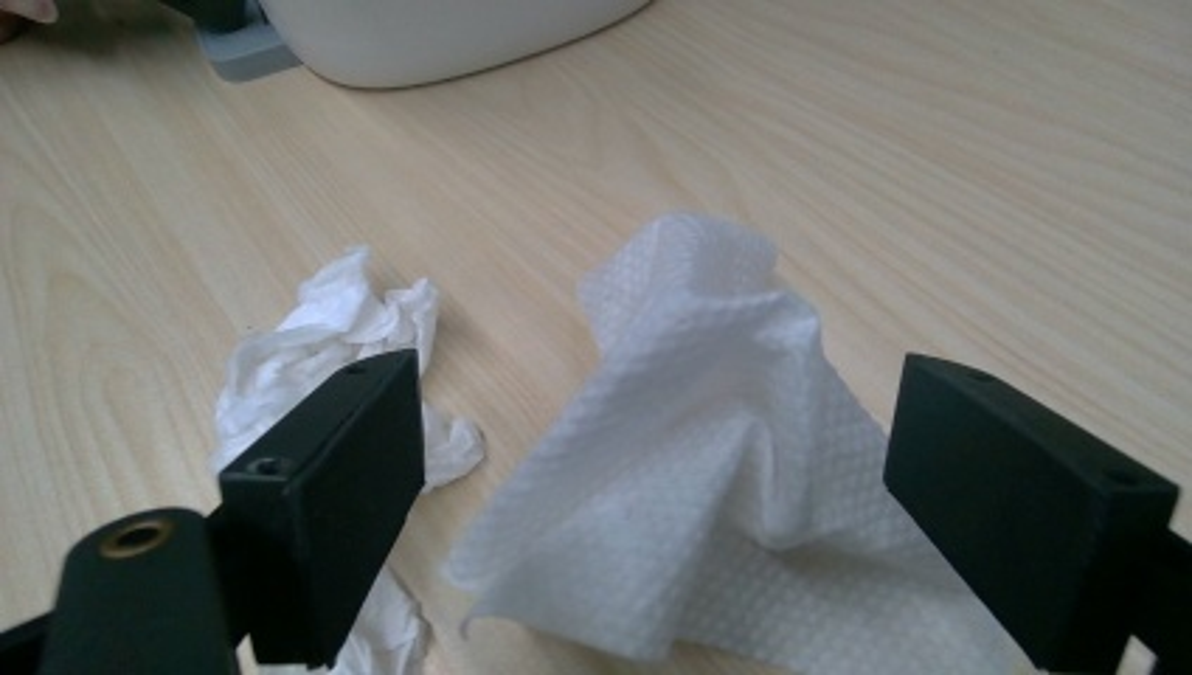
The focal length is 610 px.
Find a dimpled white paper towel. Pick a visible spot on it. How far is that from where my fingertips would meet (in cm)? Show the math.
Where the fingertips would meet: at (643, 373), depth ≈ 11.2 cm
Dimpled white paper towel: at (718, 465), depth ≈ 12.1 cm
Forward = object depth − fingertip depth = 12.1 − 11.2 = 0.9 cm
Right of the fingertips ≈ 1.6 cm
Down from the fingertips ≈ 1.9 cm
Total distance = √(forward² + right² + down²) = √(0.9² + 1.6² + 1.9²) = 2.6 cm
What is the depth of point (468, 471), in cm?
15.8
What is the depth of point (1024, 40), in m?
0.24
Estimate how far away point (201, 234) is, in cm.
20.9
